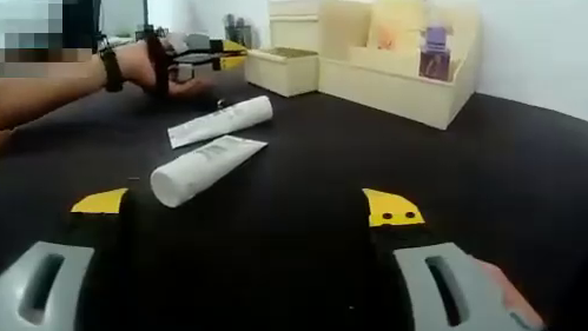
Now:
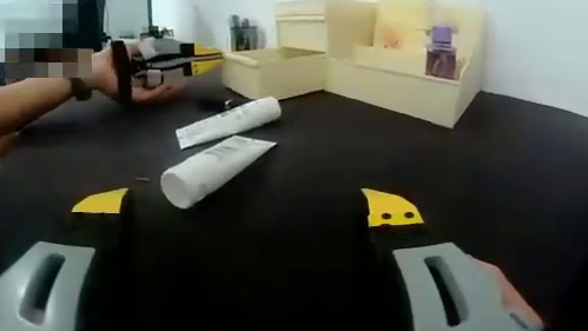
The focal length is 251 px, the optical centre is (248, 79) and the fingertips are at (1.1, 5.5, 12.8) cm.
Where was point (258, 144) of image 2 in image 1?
[249, 144]
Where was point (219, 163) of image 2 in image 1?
[208, 162]
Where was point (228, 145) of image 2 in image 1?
[218, 145]
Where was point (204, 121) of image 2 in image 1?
[196, 121]
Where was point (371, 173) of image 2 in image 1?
[364, 174]
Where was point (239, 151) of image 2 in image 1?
[229, 151]
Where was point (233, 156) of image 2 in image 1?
[223, 155]
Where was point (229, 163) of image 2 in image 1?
[218, 162]
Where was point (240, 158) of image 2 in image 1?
[230, 158]
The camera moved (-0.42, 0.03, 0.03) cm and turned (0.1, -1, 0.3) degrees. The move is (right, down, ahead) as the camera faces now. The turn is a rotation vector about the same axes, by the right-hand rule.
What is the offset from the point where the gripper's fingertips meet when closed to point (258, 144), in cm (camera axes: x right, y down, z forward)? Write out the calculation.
Match in image 1: (249, 144)
Lens distortion: small
With the camera's turn undone = (249, 144) rotated by (-0.1, 1, -0.3) degrees = (254, 144)
Disparity in x = 254 - 258 = -4 px, too small to triangulate
Estimated depth ≈ 21.9 cm
Right of the camera = (x - centre x) × depth / focal length = (258 - 248) × 21.9 / 251 = 0.9 cm
Down from the camera = (y - centre y) × depth / focal length = (144 - 79) × 21.9 / 251 = 5.7 cm
Offset = (right, down, depth) - fingertips = (0.9, 5.7, 21.9) - (1.1, 5.5, 12.8) = (-0.2, 0.2, 9.1) cm
Would the fingertips close on that exact spot? no
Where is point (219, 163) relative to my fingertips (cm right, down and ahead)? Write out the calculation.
Match in image 1: (208, 162)
Lens distortion: small
With the camera's turn undone = (208, 162) rotated by (-0.1, 1, -0.3) degrees = (213, 162)
Disparity in x = 213 - 219 = -6 px, too small to triangulate
Estimated depth ≈ 16.6 cm
Right of the camera ≈ -2.0 cm
Down from the camera ≈ 5.8 cm
Offset = (right, down, depth) - fingertips = (-2.0, 5.8, 16.6) - (1.1, 5.5, 12.8) = (-3.1, 0.3, 3.8) cm
Would the fingertips close on that exact spot? no
